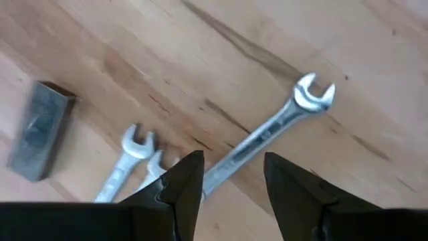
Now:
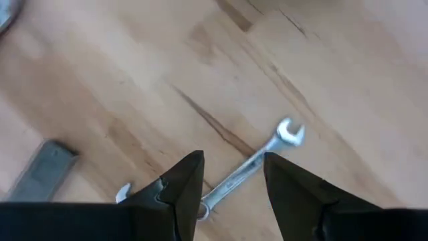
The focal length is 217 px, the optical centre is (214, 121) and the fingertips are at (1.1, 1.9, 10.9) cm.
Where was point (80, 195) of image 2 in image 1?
[84, 140]
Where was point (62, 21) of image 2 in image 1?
out of view
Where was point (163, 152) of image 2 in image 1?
[168, 82]
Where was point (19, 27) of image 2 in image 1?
out of view
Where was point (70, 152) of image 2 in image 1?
[66, 94]
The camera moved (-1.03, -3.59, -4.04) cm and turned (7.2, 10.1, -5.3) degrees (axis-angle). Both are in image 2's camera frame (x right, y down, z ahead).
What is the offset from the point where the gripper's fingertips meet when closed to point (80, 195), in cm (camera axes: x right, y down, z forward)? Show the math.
In image 1: (84, 140)
Lens distortion: small
Corrected for the turn = (84, 140) rotated by (-7.2, -10.1, 5.3) degrees = (19, 157)
Shift in x = 19 - 80 = -61 px
Pixels from centre = 19 - 214 = -195 px
Depth = (focal length × move right - pixels from centre × move ahead) / shift = (217 × (-1.03) - (-195) × (-4.04)) / (-61) = (-223.51 - 787.8) / (-61) = -1011.31 / (-61) = 16.6 cm
Right of the camera ≈ -10.4 cm
Down from the camera ≈ 5.7 cm
From the fingertips = (right, down, depth) - fingertips = (-10.4, 5.7, 16.6) - (1.1, 1.9, 10.9) = (-11.5, 3.8, 5.7) cm
Would closing now pinch that exact spot? no
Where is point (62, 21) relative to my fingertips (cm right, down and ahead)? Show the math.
In image 1: out of view, so can't triangulate
Depth by eye ≈ 17.1 cm
Right of the camera ≈ -12.2 cm
Down from the camera ≈ -8.1 cm
From the fingertips = (right, down, depth) - fingertips = (-12.2, -8.1, 17.1) - (1.1, 1.9, 10.9) = (-13.3, -10.0, 6.2) cm
Would closing now pinch that exact spot? no
